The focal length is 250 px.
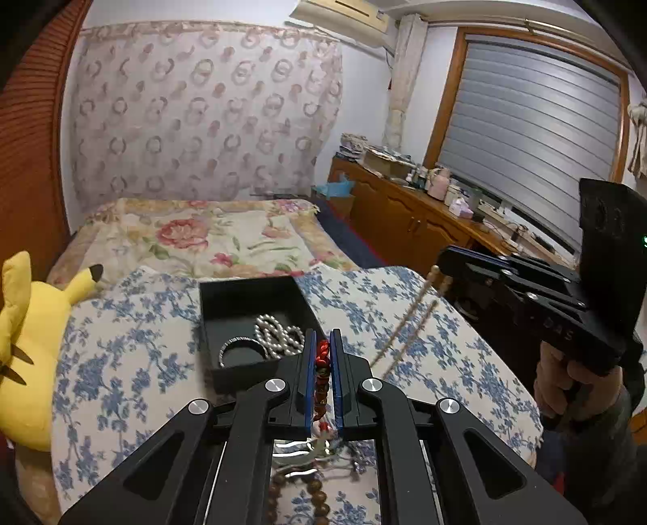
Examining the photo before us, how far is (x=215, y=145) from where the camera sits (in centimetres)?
166.0

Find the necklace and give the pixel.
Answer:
(404, 327)

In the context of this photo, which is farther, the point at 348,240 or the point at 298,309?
the point at 348,240

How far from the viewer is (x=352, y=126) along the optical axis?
2.10 m

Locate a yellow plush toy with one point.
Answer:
[28, 343]

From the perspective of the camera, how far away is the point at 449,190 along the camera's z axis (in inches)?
59.68

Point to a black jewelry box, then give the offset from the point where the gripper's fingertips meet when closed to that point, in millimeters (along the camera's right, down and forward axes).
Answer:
(243,299), offset (-107, -2, 191)

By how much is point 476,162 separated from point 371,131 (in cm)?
113.8

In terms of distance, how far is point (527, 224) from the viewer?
1227mm

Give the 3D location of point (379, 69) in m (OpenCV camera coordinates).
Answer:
(0.546, -2.012, 1.771)

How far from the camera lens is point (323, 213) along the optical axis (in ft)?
4.75

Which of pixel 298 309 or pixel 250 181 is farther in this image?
pixel 250 181

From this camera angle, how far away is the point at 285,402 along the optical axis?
0.08 meters

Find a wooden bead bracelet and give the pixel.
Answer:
(299, 497)

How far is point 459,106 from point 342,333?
2.12 meters

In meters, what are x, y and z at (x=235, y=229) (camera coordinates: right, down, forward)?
(-0.414, -0.214, 1.111)

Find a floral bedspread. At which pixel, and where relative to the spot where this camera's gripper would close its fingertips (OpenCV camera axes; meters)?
[210,238], offset (-0.487, -0.192, 0.865)

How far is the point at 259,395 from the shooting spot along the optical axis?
0.07 m

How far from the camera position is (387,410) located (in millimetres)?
65

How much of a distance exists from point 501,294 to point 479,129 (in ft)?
6.58

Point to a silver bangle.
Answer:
(239,347)

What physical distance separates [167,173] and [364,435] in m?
2.14
